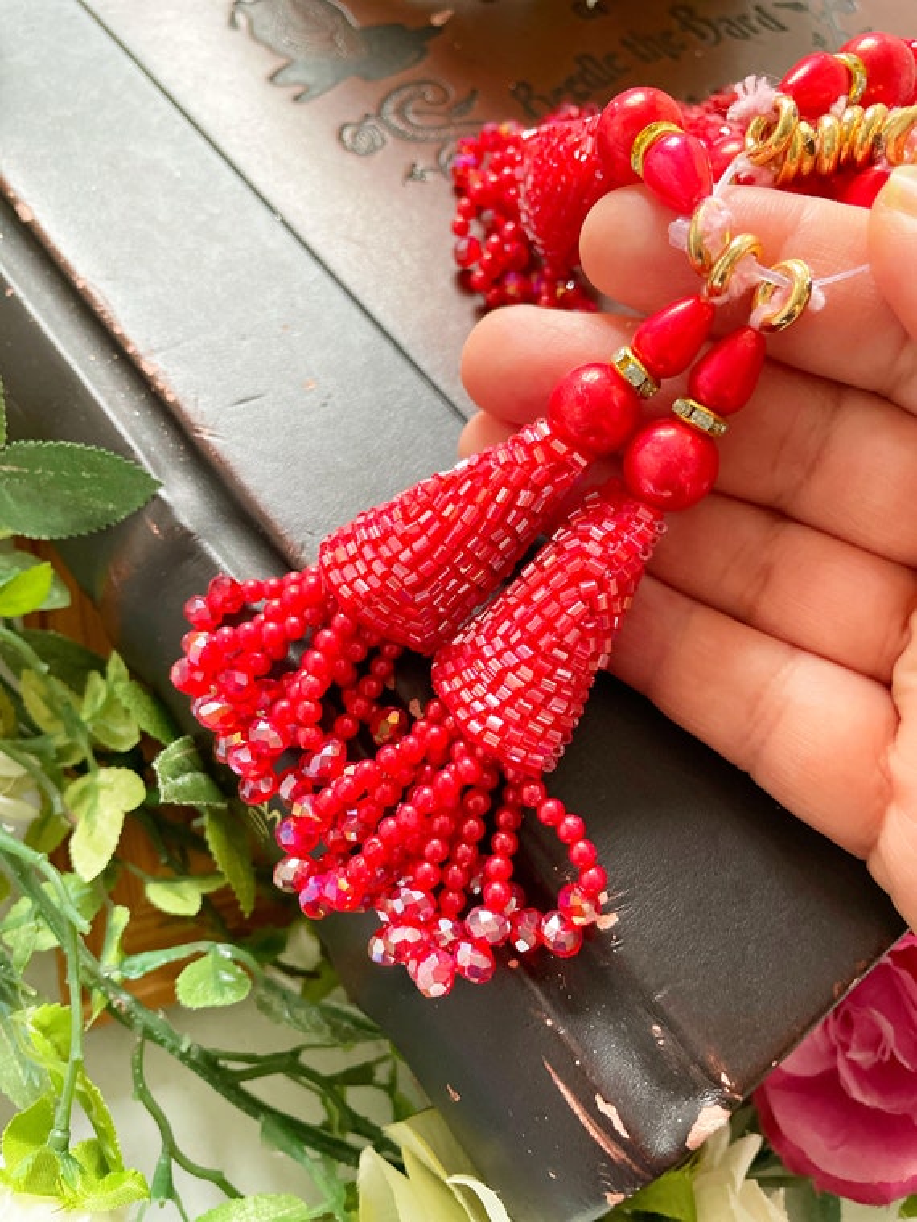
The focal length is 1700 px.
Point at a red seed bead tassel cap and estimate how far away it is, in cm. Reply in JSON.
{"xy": [549, 634], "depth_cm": 21.2}
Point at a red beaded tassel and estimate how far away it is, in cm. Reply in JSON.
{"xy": [477, 769], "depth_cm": 21.7}
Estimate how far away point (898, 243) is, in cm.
20.7
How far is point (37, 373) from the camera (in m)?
0.249
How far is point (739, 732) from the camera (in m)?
0.223
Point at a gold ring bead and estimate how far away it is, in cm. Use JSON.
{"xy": [700, 238], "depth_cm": 21.0}
